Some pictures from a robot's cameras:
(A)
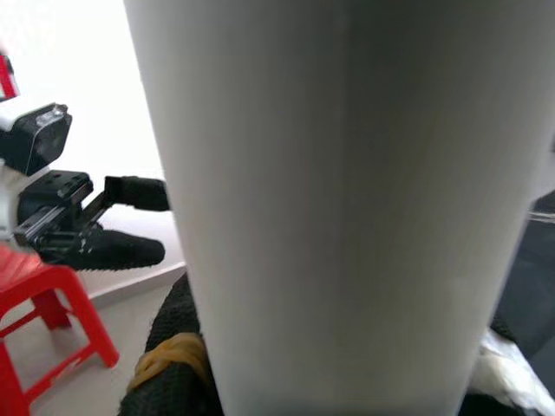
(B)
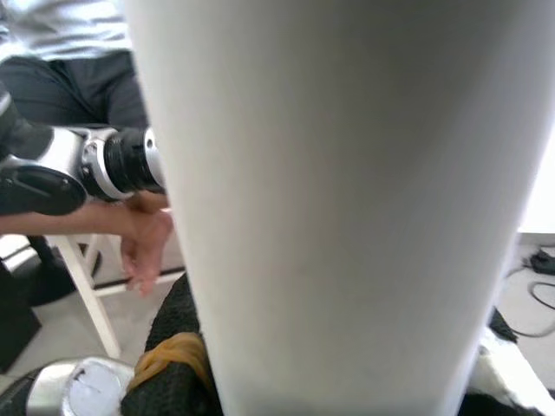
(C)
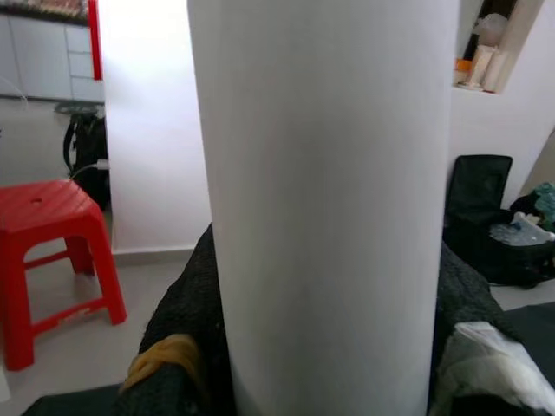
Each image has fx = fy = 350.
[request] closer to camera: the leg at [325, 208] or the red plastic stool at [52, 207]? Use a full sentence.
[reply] Checking the leg at [325, 208] against the red plastic stool at [52, 207], the one with less depth is the leg.
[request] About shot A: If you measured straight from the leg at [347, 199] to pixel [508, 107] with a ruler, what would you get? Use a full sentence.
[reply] A straight line from the leg at [347, 199] to pixel [508, 107] would be 1.0 inches long.
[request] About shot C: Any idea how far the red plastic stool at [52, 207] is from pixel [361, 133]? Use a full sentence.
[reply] The vector from the red plastic stool at [52, 207] to pixel [361, 133] has a length of 39.5 inches.
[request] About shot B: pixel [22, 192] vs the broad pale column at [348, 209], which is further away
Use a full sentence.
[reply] Between pixel [22, 192] and the broad pale column at [348, 209], the one lying at greater depth is pixel [22, 192].
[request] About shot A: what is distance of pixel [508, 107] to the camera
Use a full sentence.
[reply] Looking through the camera, pixel [508, 107] is about 1.9 inches away.
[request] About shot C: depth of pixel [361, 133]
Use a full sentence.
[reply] The range from the camera to pixel [361, 133] is 2.1 inches.
